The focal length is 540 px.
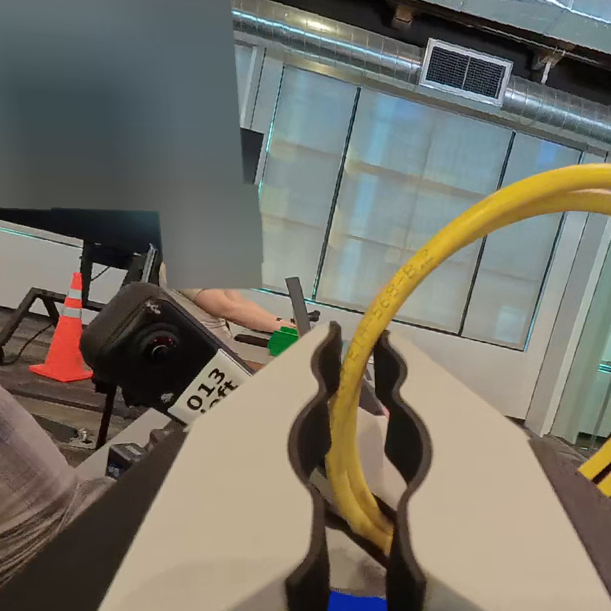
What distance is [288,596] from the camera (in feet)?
0.212

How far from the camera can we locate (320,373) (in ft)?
0.374

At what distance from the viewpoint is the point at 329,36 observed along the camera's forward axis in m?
4.475

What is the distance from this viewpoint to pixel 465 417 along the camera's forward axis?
0.094 m

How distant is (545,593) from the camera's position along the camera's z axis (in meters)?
0.060

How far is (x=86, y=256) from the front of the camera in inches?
150.90

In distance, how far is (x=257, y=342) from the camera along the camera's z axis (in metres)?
2.290
